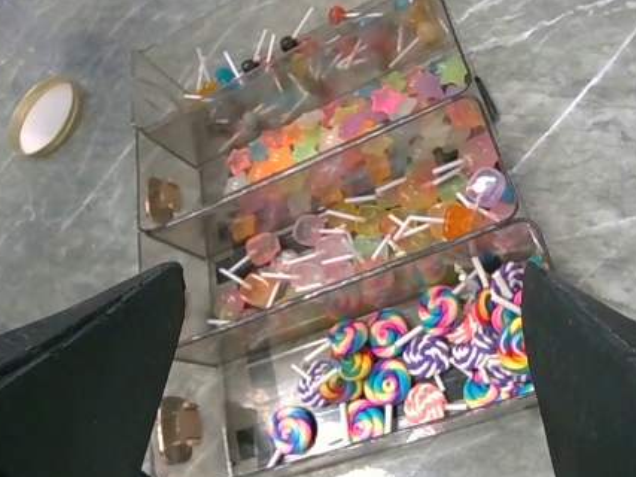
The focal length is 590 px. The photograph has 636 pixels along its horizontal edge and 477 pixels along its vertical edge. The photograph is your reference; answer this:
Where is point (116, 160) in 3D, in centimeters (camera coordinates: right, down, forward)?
(-17.4, -6.9, 52.3)

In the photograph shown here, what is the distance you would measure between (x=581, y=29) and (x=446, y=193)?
14.0cm

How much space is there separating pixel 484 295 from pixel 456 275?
0.102 ft

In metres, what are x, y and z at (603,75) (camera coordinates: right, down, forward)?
(0.173, -0.098, 0.334)

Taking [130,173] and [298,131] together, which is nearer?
[298,131]

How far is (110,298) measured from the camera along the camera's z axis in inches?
4.70

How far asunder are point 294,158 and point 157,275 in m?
0.284

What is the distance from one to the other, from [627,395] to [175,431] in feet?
1.008

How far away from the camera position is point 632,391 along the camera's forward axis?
82mm

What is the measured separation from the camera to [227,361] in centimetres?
39.8

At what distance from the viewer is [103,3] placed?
61.8cm

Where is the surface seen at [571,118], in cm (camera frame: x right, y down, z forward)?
(15.2, -7.2, 33.6)

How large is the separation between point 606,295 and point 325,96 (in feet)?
0.767

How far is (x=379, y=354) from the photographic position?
1.111ft

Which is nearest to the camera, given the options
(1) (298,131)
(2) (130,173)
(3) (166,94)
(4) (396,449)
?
(4) (396,449)

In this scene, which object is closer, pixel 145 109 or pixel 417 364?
pixel 417 364

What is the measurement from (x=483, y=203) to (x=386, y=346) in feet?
0.324

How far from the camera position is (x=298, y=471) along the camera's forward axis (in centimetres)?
35.2

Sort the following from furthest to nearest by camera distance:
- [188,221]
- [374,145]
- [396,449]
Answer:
[188,221], [374,145], [396,449]

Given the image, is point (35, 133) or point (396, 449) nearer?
point (396, 449)

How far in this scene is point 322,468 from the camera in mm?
345

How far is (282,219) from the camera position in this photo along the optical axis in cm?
40.0

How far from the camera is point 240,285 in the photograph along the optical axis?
0.403 meters
